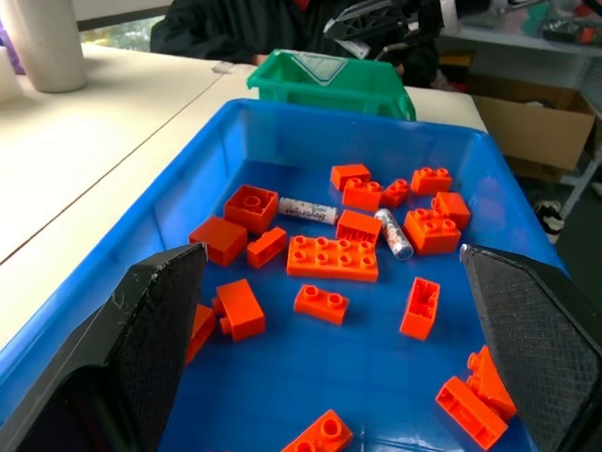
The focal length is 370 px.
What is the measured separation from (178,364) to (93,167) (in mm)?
325

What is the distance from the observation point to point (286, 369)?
0.196m

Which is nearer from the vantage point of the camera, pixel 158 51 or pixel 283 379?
pixel 283 379

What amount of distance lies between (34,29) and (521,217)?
540 millimetres

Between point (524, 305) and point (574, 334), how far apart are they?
12mm

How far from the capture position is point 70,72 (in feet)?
1.552

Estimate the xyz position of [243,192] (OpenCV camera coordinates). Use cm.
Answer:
(-4.4, -2.8, 28.0)

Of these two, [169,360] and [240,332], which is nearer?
[169,360]

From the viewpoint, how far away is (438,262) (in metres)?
0.269

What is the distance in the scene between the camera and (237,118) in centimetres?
33.4

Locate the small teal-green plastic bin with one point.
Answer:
(329,85)

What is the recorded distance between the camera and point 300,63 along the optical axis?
1.386 feet

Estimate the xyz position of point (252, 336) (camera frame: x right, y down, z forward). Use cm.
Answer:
(-2.7, 6.0, 20.8)

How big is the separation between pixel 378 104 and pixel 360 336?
0.216 metres

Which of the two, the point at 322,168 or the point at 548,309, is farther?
the point at 322,168

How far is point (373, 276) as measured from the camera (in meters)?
0.244

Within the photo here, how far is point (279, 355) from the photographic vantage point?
0.202m

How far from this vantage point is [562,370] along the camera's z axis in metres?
0.062
